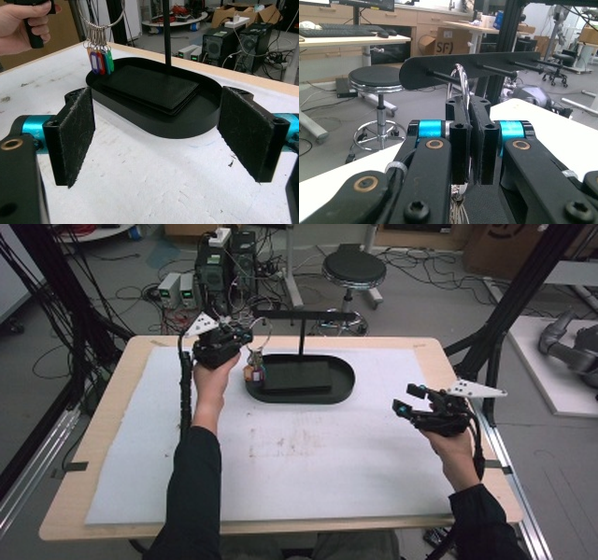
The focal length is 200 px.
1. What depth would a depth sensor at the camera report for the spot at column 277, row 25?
222.4 centimetres.
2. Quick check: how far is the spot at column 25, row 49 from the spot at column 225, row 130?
40.7 centimetres.
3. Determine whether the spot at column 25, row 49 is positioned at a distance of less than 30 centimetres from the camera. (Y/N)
N.
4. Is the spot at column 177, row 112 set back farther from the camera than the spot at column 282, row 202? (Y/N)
Y.
